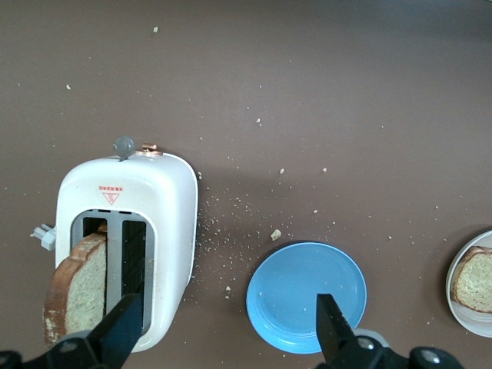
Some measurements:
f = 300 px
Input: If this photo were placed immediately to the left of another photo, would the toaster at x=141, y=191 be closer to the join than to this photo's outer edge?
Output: no
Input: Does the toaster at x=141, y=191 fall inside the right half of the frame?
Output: no
